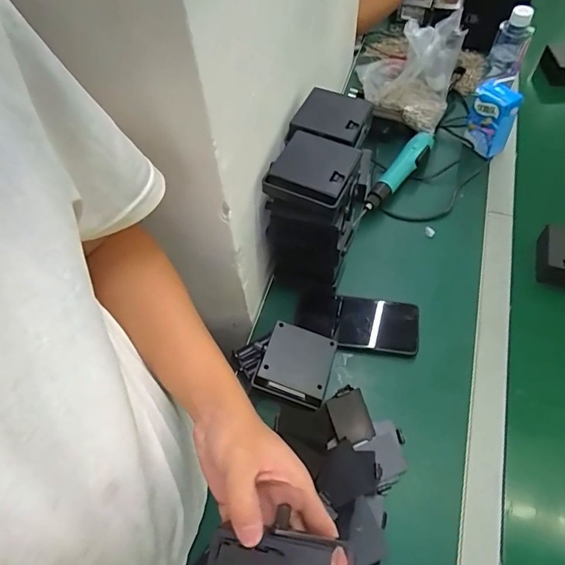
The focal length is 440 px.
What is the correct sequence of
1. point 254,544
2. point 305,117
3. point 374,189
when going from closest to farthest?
1. point 254,544
2. point 305,117
3. point 374,189

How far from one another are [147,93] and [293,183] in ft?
0.648

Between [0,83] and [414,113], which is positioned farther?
[414,113]

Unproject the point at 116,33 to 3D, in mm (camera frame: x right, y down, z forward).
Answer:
(-115, -172, 305)

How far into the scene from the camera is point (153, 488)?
0.337m

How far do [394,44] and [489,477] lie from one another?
910 mm

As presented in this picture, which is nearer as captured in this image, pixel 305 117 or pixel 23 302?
pixel 23 302

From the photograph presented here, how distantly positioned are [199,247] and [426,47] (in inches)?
22.93

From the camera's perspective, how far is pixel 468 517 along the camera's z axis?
0.493 meters

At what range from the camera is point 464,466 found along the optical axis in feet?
1.715

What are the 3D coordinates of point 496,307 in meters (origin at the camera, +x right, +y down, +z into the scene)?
(0.317, 0.037, 0.650)

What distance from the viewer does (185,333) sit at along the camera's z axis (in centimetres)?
37.7

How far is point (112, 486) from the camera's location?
299mm

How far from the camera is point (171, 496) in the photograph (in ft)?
1.155

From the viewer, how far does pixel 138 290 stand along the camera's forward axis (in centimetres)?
37.7

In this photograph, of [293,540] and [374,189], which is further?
[374,189]

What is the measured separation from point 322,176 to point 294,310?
0.223 meters

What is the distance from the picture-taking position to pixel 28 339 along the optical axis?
0.242 meters

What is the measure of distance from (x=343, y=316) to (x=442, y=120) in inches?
18.28

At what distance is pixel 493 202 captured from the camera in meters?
0.738

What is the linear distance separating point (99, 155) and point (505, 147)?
29.38 inches

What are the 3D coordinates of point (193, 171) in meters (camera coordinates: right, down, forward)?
(-0.082, -0.103, 0.406)

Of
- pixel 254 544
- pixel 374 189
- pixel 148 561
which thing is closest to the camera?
pixel 254 544
